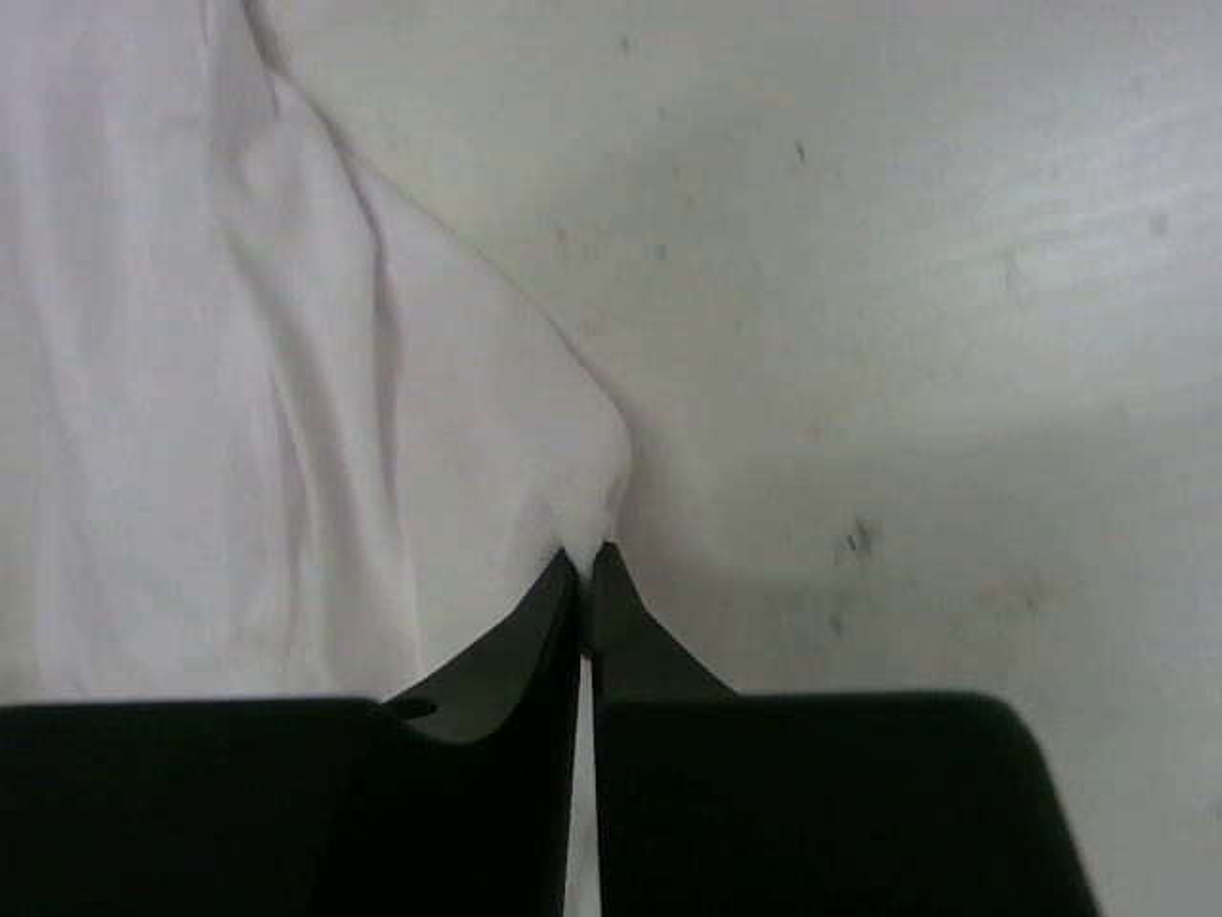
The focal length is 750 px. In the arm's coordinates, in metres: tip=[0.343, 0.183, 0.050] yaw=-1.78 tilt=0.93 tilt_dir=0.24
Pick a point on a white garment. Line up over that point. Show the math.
White garment: pixel (325, 444)
Going straight down, the gripper lands at: (655, 540)
Offset right in the image: about -0.102 m
Offset up in the image: about 0.021 m
Image right, in the arm's axes = (cos(yaw), sin(yaw)) = (cos(-1.78), sin(-1.78)) = (-0.208, -0.978)
Image up, in the arm's axes = (-sin(yaw), cos(yaw)) = (0.978, -0.208)
Move = offset right * image right + offset up * image up = -0.102 * (-0.208, -0.978) + 0.021 * (0.978, -0.208) = (0.042, 0.095) m
New position = tip + move = (0.343, 0.183) + (0.042, 0.095) = (0.385, 0.278) m
Distance to move = sqrt(0.042^2 + 0.095^2) = 0.104 m
Lined up to begin with (within 0.02 m)? 0.104 >= 0.02, so no
